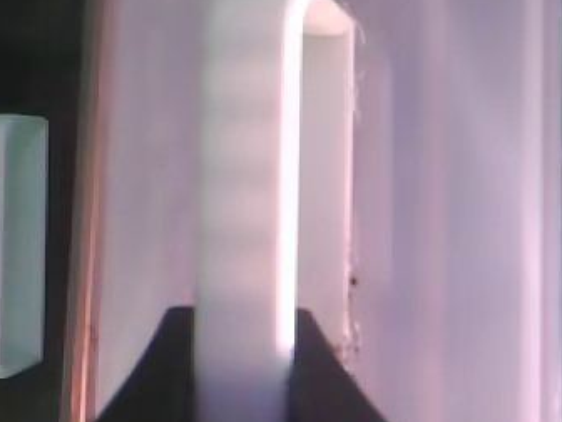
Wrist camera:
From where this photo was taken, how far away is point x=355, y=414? 3.5 inches
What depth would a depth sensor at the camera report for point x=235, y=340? 3.9 inches
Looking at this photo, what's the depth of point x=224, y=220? 3.9 inches
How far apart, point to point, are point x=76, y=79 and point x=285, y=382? 10.0 inches
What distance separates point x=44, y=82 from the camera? 13.0 inches
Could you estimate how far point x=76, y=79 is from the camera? 12.8 inches
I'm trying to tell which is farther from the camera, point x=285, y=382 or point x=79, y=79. Point x=79, y=79
